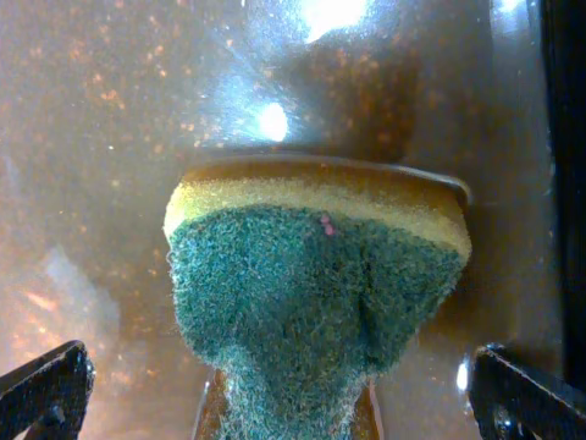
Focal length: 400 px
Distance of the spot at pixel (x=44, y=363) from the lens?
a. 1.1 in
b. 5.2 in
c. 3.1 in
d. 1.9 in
c
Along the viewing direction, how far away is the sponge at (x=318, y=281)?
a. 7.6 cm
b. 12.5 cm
a
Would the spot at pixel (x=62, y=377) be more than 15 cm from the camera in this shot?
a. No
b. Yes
a
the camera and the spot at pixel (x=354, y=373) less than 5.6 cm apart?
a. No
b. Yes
a
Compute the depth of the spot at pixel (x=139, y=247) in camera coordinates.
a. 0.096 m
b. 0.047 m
a
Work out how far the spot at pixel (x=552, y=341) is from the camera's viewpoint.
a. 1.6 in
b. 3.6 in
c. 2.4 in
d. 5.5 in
b
